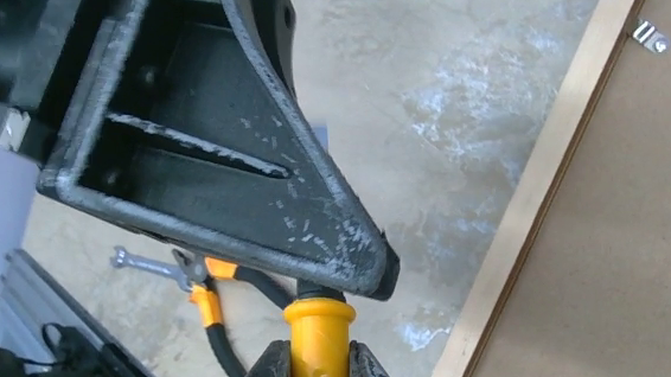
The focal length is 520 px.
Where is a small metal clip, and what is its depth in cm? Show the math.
Location: (646, 33)
Opposite edges: (636, 26), (667, 49)
Size in pixels = √((667 − 636)² + (49 − 26)²) = 39 px
Real size ≈ 1.7 cm
Depth = focal length × real size / size in pixels = 520 × 1.7 / 39 = 22.7 cm
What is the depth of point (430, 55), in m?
0.303
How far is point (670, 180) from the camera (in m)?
0.214
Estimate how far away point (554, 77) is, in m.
0.257
